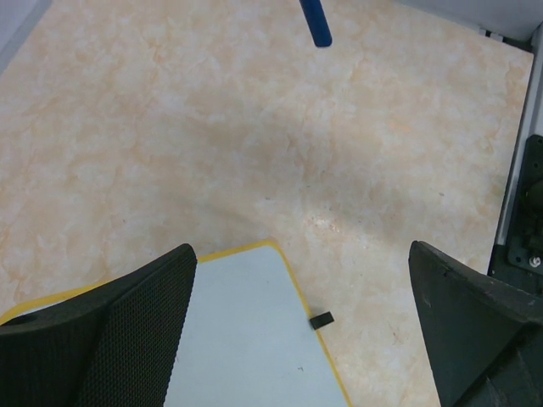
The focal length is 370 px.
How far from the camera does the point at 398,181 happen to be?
0.487 m

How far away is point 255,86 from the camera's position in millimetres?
523

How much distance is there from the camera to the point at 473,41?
0.548m

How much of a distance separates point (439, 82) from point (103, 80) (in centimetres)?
48.1

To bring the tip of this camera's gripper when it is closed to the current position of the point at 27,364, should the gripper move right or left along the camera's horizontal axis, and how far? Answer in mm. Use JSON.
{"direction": "left", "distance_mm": 53}

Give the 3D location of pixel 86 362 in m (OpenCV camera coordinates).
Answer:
(-0.038, 0.033, 0.078)

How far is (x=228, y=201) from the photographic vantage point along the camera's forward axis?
479mm

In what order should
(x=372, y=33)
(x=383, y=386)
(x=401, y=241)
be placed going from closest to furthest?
(x=383, y=386) → (x=401, y=241) → (x=372, y=33)

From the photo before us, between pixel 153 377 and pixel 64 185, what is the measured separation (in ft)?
1.450

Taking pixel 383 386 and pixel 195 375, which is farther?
pixel 383 386

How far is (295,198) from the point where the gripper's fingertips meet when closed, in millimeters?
333

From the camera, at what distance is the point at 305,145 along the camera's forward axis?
0.500 meters

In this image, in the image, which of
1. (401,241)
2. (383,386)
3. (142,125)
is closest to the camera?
(383,386)

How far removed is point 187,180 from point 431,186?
0.327 m

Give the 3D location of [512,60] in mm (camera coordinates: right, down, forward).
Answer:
(377, -224, 539)

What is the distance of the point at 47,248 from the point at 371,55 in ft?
1.669

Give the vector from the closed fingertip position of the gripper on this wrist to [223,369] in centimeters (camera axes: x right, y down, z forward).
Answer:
(-5.3, 12.3, 17.0)

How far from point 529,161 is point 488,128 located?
73mm

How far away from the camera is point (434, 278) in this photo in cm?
11.8

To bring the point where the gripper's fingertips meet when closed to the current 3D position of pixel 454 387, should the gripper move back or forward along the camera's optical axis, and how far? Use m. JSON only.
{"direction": "back", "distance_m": 0.049}

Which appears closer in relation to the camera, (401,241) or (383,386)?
(383,386)

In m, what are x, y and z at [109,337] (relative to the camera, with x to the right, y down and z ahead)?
(-0.037, 0.031, 0.086)

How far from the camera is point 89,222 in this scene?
18.54 inches

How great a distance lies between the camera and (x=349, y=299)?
0.447 m

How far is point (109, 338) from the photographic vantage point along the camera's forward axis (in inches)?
3.43

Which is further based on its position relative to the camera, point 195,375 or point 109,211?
point 109,211
